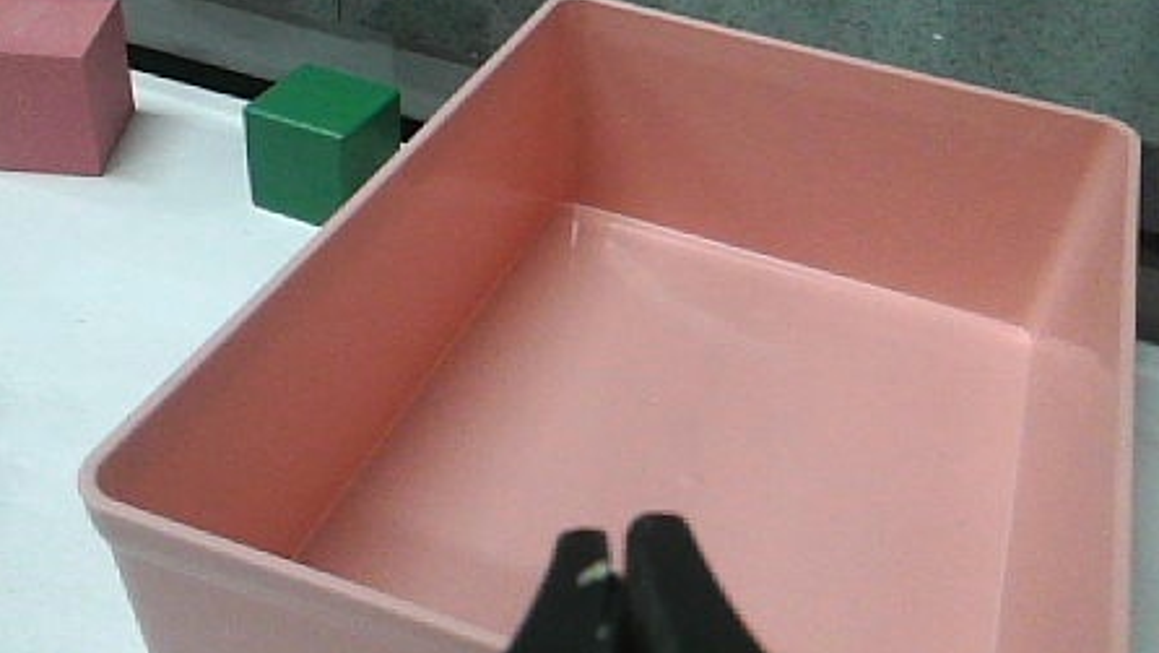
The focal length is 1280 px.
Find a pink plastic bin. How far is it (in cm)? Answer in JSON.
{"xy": [796, 300], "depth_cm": 54.4}
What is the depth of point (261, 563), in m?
0.285
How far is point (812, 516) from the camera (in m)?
0.446
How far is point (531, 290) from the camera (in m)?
0.529
